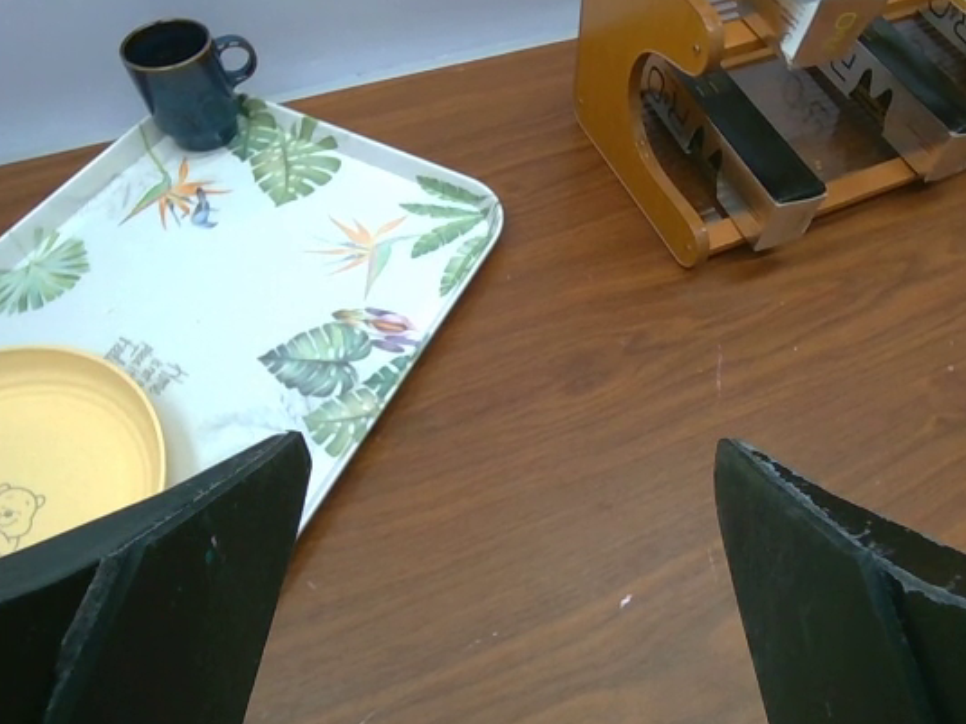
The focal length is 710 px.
Operator: A vertical line starts at the photo's centre and slides sideways. To cross the yellow plate seen at (60, 437) before reaching a side edge, which way should it slide, left or right?
1) right 2) left
Robot: 2
Operator: Suppose a robot must pull the leaf-patterned tray seen at (269, 280), not push it, so it ends up further off-centre in the image. Which side of the leaf-patterned tray seen at (269, 280) should the gripper hold, right or left?
1) right 2) left
Robot: 2
